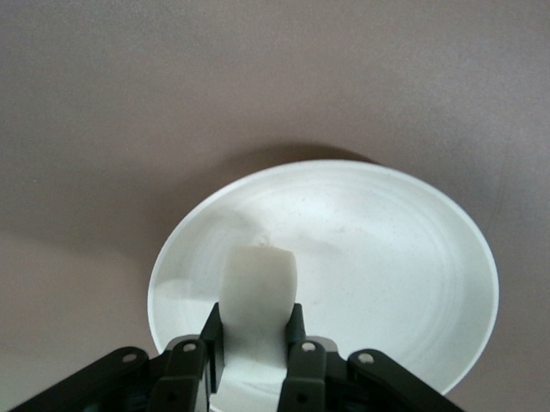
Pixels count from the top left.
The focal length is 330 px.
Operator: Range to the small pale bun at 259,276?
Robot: Close to 0.144 m.
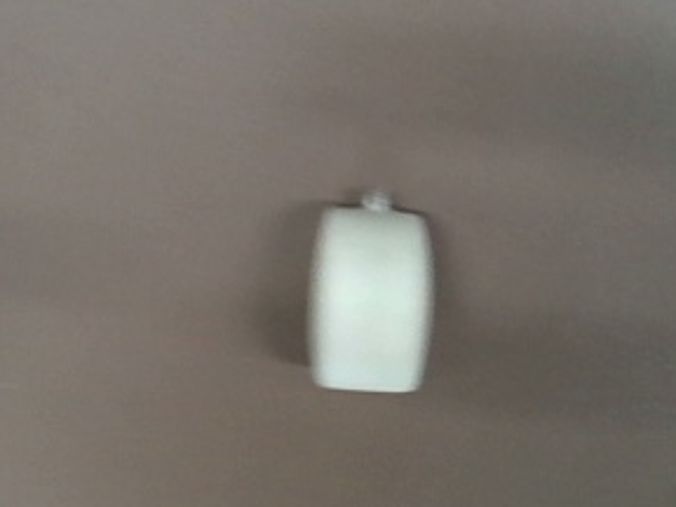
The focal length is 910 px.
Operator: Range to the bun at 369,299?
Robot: Close to 0.292 m.
